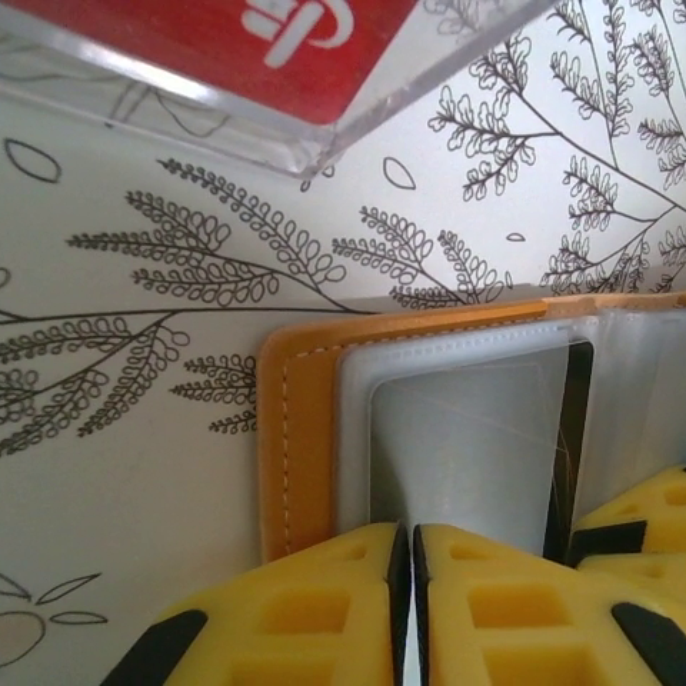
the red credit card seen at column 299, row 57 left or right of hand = left
